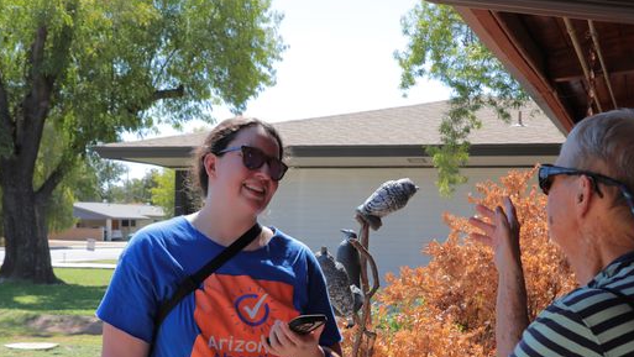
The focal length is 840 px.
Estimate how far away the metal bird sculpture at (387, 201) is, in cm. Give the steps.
Edge pixels: (364, 223), (410, 178)
Real size ~ 27.3 cm
Size in the image = sqrt((410 - 364)**2 + (223 - 178)**2) = 64 px
Distance = focal length * real size / size in the image = 840 * 27.3 / 64 = 358.3 cm
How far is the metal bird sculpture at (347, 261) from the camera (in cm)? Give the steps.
Edge pixels: (346, 228), (350, 284)
Real size ~ 30.7 cm
Size in the image = sqrt((350 - 346)**2 + (284 - 228)**2) = 56 px
Distance = focal length * real size / size in the image = 840 * 30.7 / 56 = 460.5 cm
